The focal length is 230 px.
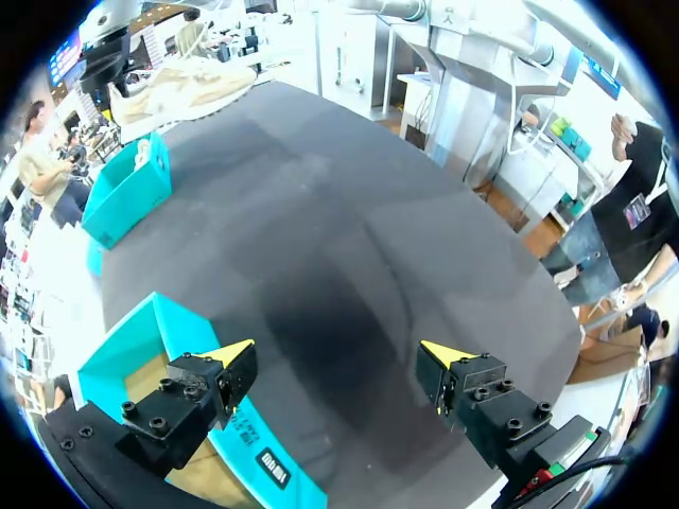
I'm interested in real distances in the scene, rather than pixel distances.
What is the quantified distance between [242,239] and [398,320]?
325 millimetres

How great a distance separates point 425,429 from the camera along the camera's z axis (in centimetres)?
25.2

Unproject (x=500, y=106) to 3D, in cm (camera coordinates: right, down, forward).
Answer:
(55.8, -52.5, 47.6)

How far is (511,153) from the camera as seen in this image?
2.519ft

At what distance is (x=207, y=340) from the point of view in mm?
286

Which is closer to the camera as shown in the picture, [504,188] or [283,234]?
[283,234]

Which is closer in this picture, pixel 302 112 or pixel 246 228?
pixel 246 228

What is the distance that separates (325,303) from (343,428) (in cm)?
20.2

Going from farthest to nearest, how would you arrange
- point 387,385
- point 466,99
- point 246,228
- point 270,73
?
point 270,73
point 466,99
point 246,228
point 387,385

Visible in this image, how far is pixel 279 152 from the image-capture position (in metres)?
0.546

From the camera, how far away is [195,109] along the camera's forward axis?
26.4 centimetres

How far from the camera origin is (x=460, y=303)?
0.346 meters

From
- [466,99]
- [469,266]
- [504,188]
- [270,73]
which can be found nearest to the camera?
[469,266]

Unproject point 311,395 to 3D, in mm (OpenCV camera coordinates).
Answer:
(-38, 199, 287)

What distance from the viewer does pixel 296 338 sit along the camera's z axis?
1.075ft

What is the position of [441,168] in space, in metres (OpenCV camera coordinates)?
(0.275, -0.242, 0.512)

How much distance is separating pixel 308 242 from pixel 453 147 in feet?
2.323

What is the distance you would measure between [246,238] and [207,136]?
56.0 centimetres

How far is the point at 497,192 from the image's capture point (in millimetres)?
996

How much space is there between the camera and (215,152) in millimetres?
574

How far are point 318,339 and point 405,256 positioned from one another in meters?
0.209

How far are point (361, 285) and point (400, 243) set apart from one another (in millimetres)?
113

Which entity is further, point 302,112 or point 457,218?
point 302,112
